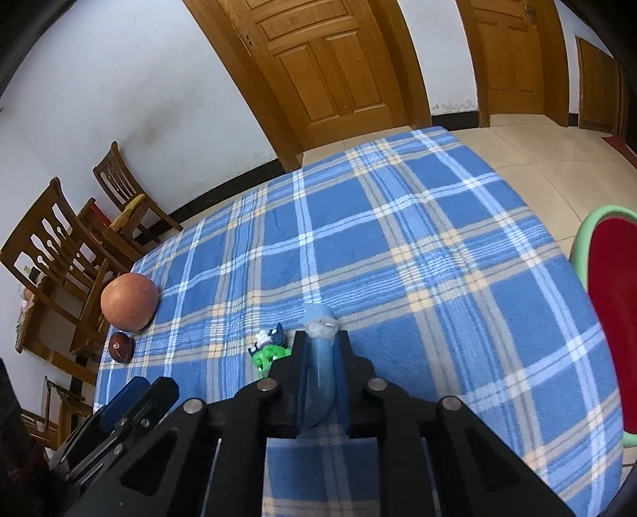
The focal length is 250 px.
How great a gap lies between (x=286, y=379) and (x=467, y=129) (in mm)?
1717

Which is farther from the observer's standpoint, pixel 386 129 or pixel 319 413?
pixel 386 129

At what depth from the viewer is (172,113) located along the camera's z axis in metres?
1.048

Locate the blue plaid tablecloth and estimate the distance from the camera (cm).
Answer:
[438,246], 15.0 cm

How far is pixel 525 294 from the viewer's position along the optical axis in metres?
0.107

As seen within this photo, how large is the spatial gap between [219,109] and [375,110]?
983 millimetres

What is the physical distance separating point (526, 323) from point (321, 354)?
11.8 centimetres

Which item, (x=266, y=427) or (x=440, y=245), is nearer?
(x=266, y=427)

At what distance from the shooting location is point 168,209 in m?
1.648

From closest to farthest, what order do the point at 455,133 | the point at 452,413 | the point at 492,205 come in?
the point at 452,413, the point at 492,205, the point at 455,133

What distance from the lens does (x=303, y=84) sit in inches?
46.42

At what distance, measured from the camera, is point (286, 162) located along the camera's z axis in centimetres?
143.6

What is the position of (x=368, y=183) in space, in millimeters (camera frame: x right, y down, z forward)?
(46, -87, 214)

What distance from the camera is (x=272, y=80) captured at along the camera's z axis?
114.5cm

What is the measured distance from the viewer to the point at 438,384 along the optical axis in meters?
0.107

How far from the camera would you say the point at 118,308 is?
20.0 centimetres

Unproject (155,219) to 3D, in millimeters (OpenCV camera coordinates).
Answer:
(-1370, -475, 1675)

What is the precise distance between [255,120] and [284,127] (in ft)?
0.773
